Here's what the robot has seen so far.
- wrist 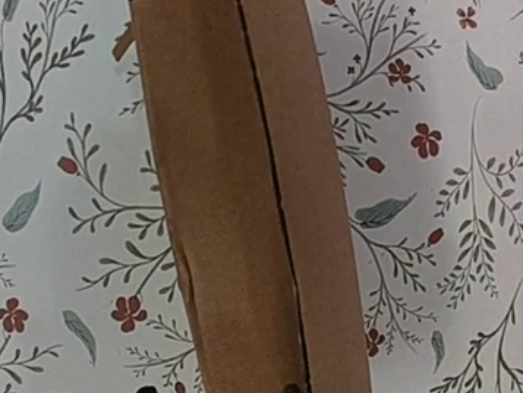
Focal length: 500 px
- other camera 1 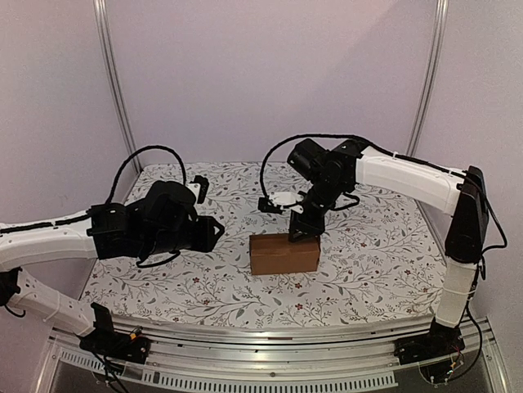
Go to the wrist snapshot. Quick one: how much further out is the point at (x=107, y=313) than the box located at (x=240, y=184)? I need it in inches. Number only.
3.9
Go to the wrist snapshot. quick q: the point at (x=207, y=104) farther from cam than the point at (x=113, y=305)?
no
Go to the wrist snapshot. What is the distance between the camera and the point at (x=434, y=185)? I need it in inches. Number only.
9.5
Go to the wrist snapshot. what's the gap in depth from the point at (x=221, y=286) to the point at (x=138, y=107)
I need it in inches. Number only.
3.3
